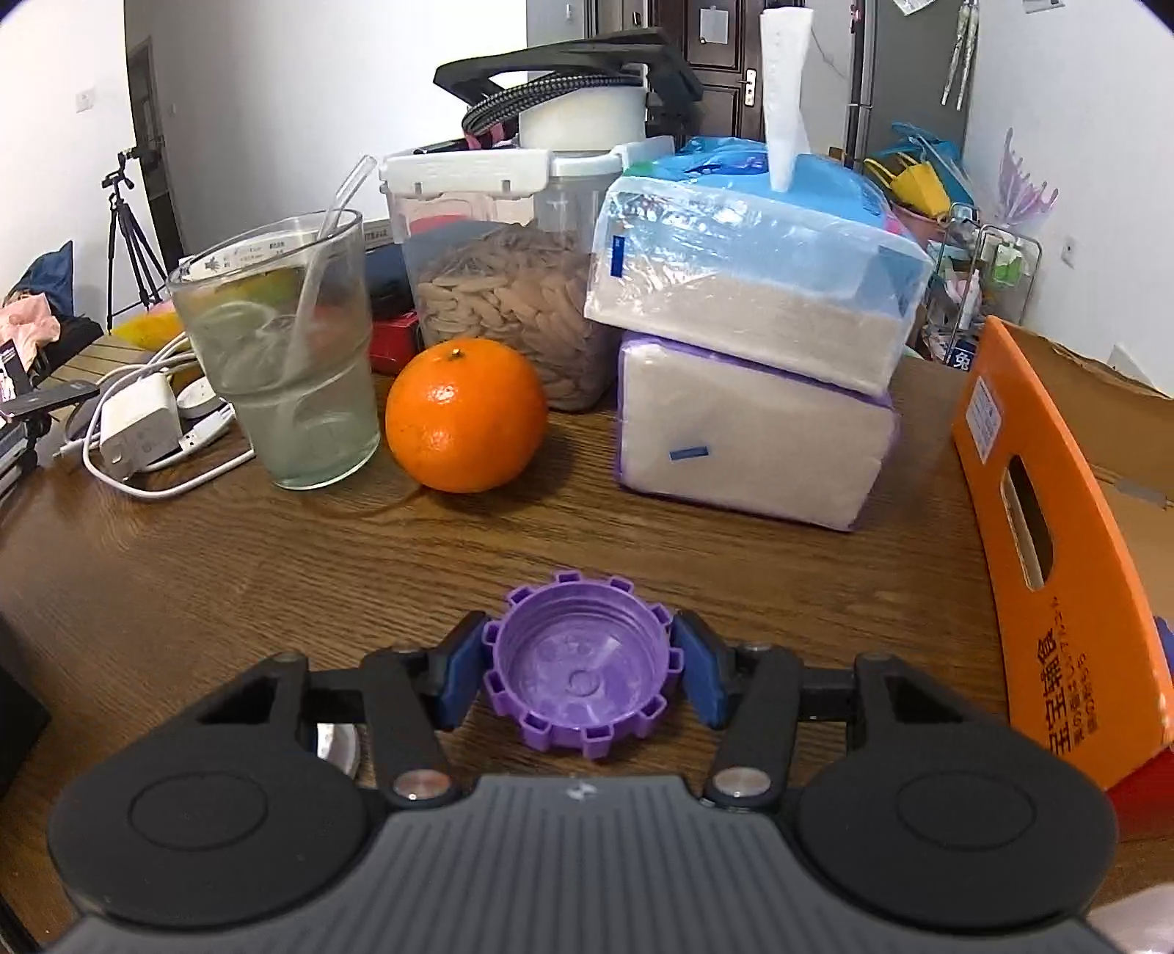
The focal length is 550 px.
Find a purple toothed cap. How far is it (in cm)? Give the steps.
Pixel: (585, 667)
Edges: (490, 649), (676, 679)
Size in the image = √((676 − 490)² + (679 − 649)²) = 188 px
True size ≈ 4.9 cm
Depth = focal length × true size ÷ size in the image = 550 × 4.9 ÷ 188 = 14.3 cm
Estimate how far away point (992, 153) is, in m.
1.485
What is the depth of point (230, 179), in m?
2.552
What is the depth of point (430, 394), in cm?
19.7
